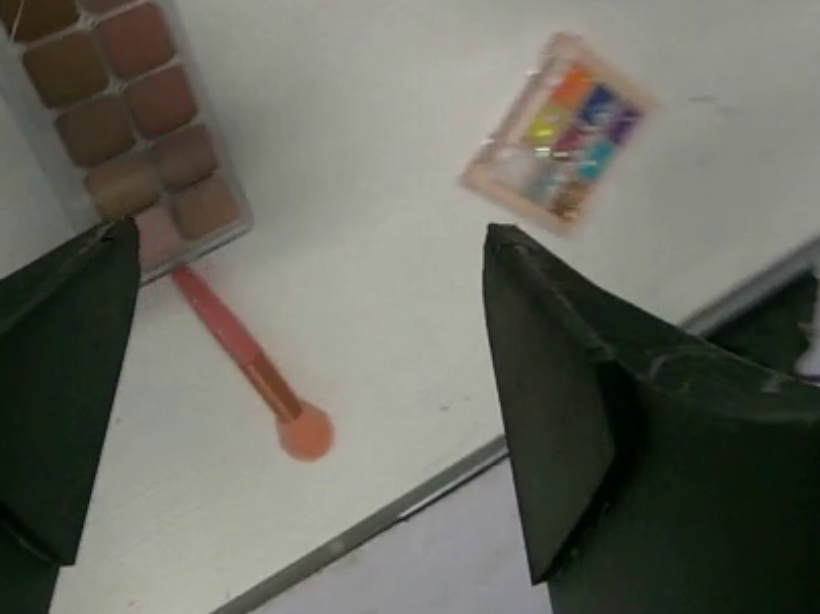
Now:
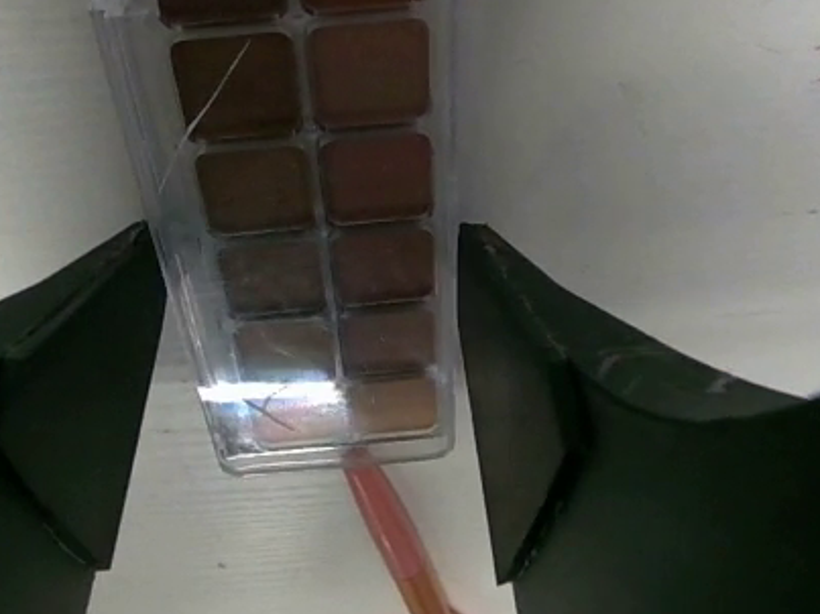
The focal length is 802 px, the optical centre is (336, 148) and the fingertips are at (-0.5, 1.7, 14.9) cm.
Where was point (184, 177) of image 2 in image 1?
[17, 71]
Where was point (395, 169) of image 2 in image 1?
[144, 31]
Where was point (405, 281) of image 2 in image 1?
[180, 108]
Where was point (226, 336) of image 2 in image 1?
[77, 181]
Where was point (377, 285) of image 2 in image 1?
[164, 117]
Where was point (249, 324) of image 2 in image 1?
[91, 170]
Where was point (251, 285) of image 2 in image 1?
[83, 139]
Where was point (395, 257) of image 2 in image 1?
[168, 92]
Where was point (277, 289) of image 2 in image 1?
[101, 138]
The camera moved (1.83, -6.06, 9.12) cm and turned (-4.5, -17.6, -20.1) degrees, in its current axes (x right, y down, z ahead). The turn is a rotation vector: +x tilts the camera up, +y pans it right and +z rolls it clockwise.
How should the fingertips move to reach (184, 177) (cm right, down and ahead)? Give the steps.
Same point in image 1: (17, 71)
Lens distortion: small
Without the rotation = (17, 71) rotated by (4.5, 17.6, 20.1) degrees = (325, -44)
Parallax in y = -44 - 177 = -221 px
Pixels from centre = -44 - 148 = -192 px
Depth = (focal length * move down - pixels from centre * move ahead) / parallax = (802 * (-6.06) - (-192) * 9.12) / (-221) = (-4860.12 - (-1751.04)) / (-221) = -3109.08 / (-221) = 14.1 cm
Right of the camera = (x - centre x) * depth / focal length = (184 - 336) * 14.1 / 802 = -2.7 cm
Down from the camera = (y - centre y) * depth / focal length = (177 - 148) * 14.1 / 802 = 0.5 cm
From the fingertips = (right, down, depth) - fingertips = (-2.7, 0.5, 14.1) - (-0.5, 1.7, 14.9) = (-2.2, -1.2, -0.8) cm
Between the fingers? maybe
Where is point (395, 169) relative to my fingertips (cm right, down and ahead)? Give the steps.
Same point in image 1: (144, 31)
Lens distortion: small
Without the rotation = (144, 31) rotated by (4.5, 17.6, 20.1) degrees = (451, -47)
Parallax in y = -47 - 169 = -216 px
Pixels from centre = -47 - 148 = -195 px
Depth = (focal length * move down - pixels from centre * move ahead) / parallax = (802 * (-6.06) - (-195) * 9.12) / (-216) = (-4860.12 - (-1778.4)) / (-216) = -3081.72 / (-216) = 14.3 cm
Right of the camera = (x - centre x) * depth / focal length = (395 - 336) * 14.3 / 802 = 1.1 cm
Down from the camera = (y - centre y) * depth / focal length = (169 - 148) * 14.3 / 802 = 0.4 cm
From the fingertips = (right, down, depth) - fingertips = (1.1, 0.4, 14.3) - (-0.5, 1.7, 14.9) = (1.6, -1.3, -0.6) cm
Between the fingers? maybe
